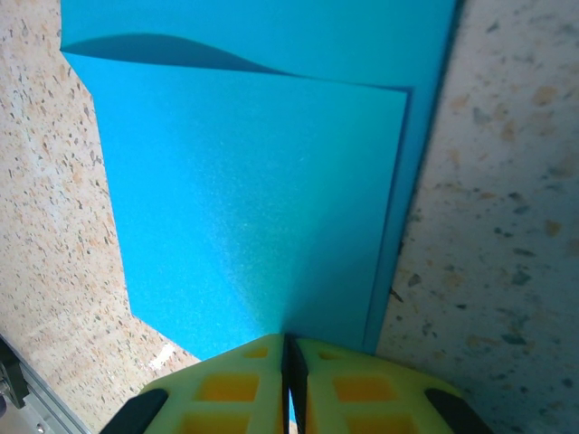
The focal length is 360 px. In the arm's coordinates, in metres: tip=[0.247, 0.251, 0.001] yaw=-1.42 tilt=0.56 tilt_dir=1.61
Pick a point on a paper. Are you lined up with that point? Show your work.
Paper: pixel (262, 199)
Spot straight below the gripper: (296, 352)
Offset right in the image ≈ -0.008 m
Offset up in the image ≈ 0.043 m
Image right, in the arm's axes = (cos(yaw), sin(yaw)) = (cos(-1.42), sin(-1.42)) = (0.150, -0.989)
Image up, in the arm's axes = (-sin(yaw), cos(yaw)) = (0.989, 0.150)
Move = offset right × image right + offset up × image up = -0.008 × (0.150, -0.989) + 0.043 × (0.989, 0.150) = (0.041, 0.014) m
Goal = tip + move = (0.247, 0.251) + (0.041, 0.014) = (0.288, 0.265) m
Distance to move = √(0.041² + 0.014²) = 0.043 m
Lined up (within 0.02 m)? 0.043 ≥ 0.02, so no
